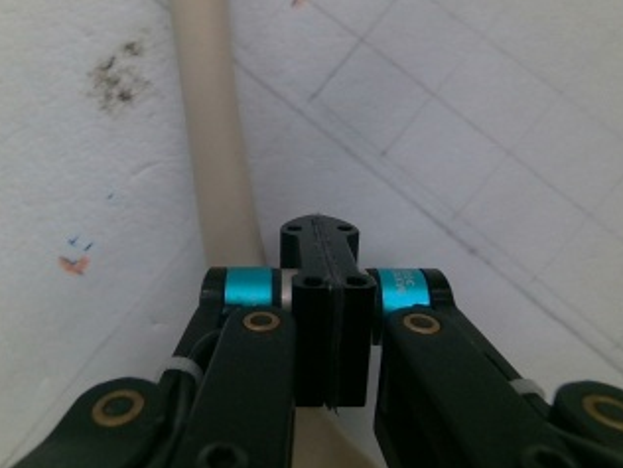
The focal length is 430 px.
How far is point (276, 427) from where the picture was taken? I'd estimate 5 cm.
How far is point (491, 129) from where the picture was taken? I'd estimate 11 cm.
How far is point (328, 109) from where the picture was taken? I'd estimate 11 cm.
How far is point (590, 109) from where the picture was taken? I'd estimate 11 cm.
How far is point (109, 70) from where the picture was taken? I'd estimate 12 cm.
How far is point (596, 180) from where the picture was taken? I'd estimate 11 cm.
